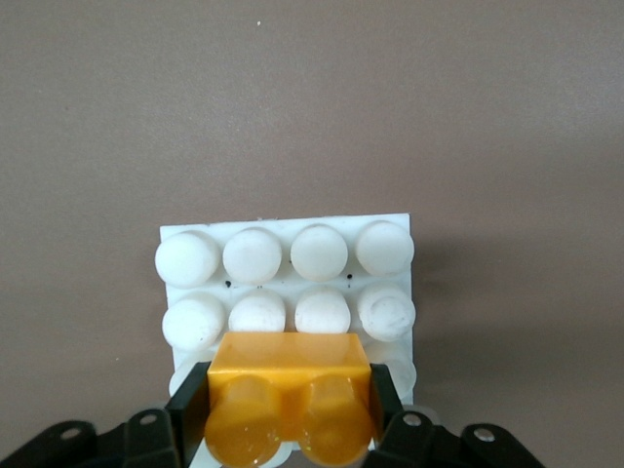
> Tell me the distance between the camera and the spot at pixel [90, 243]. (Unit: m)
Looks like 0.196 meters.
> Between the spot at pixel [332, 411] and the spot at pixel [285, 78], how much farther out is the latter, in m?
Estimated 0.057 meters.
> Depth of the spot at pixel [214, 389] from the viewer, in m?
Maybe 0.140 meters.
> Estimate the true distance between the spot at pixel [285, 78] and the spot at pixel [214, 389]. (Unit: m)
Somewhere around 0.146 meters.
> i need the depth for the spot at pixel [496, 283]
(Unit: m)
The spot at pixel [496, 283] sits about 0.203 meters away.
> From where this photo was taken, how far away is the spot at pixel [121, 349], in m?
Around 0.203 meters.
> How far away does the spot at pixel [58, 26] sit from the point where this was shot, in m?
Looks like 0.183 meters.
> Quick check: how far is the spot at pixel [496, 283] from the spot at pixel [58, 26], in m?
Straight line: 0.258 meters.
